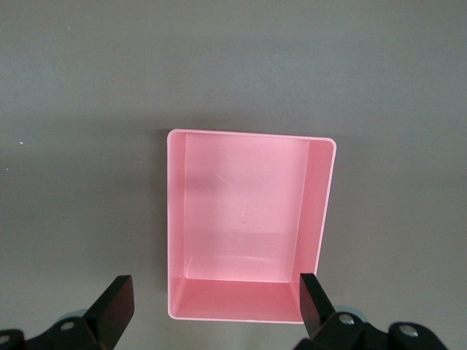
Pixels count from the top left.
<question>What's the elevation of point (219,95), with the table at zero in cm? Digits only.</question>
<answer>0.0</answer>
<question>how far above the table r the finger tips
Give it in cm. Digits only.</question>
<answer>35.3</answer>
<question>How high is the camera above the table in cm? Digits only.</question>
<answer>49.6</answer>
